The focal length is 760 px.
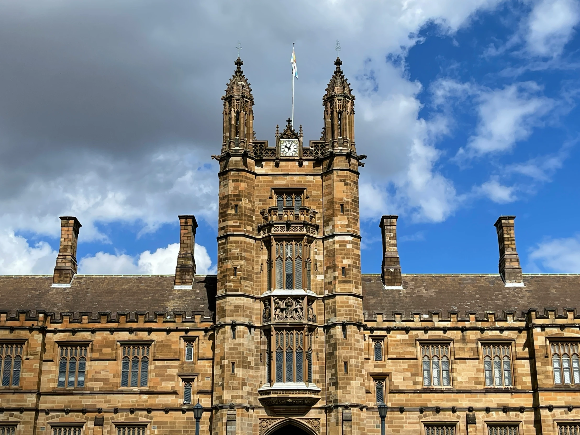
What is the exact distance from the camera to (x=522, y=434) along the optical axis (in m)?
37.5

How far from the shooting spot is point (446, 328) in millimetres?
39156

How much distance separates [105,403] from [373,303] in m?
14.9

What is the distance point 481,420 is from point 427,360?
13.0ft

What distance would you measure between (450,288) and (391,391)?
7.81 meters

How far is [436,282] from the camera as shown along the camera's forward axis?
4359cm

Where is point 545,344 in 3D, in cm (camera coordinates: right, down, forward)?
(1300, 644, 3847)

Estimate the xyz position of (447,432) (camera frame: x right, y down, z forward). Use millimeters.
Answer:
(7878, 10723, 37719)

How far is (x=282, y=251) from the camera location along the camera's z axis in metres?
38.6

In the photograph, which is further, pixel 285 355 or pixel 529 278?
pixel 529 278

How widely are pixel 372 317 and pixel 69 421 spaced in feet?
52.8

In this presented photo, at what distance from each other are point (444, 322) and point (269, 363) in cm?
947

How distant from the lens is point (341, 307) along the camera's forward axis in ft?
123

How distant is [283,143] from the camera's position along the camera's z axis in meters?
41.4

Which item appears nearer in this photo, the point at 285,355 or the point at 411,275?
the point at 285,355

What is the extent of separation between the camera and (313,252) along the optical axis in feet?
128

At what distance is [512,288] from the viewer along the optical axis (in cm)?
4319

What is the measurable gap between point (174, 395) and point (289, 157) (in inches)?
543

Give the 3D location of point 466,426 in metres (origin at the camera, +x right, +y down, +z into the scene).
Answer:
(8.78, 10.41, 37.66)

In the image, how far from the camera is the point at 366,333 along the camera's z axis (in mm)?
38938
